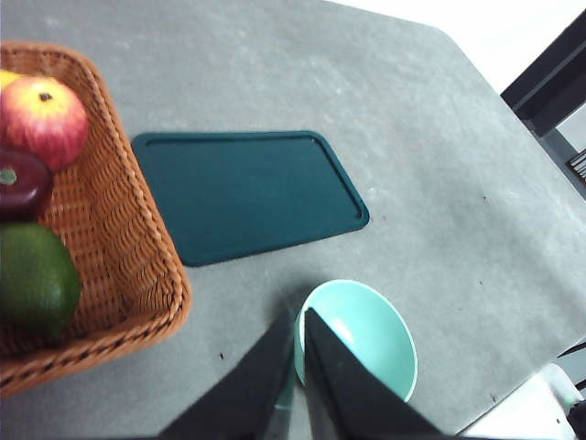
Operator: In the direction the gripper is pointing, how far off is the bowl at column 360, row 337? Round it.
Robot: 24 cm
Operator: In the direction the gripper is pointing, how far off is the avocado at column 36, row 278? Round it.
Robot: 14 cm
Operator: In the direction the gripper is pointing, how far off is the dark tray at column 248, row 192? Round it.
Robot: 34 cm
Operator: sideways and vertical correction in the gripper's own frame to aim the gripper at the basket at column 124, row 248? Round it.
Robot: left 14 cm, then down 7 cm
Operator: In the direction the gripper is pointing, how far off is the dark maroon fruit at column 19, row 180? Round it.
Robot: 18 cm
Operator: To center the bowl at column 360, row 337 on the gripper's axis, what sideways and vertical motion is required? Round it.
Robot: right 6 cm, then down 18 cm
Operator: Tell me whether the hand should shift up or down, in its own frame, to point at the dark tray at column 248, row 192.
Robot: down
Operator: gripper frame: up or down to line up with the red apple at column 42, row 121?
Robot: up
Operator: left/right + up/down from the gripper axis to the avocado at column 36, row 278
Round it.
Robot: left 17 cm, then down 6 cm
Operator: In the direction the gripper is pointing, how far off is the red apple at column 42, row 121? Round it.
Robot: 22 cm
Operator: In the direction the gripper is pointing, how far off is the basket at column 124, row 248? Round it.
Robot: 20 cm
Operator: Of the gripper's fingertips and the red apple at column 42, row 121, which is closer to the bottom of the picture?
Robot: the gripper's fingertips
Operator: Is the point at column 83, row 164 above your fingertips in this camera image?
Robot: yes
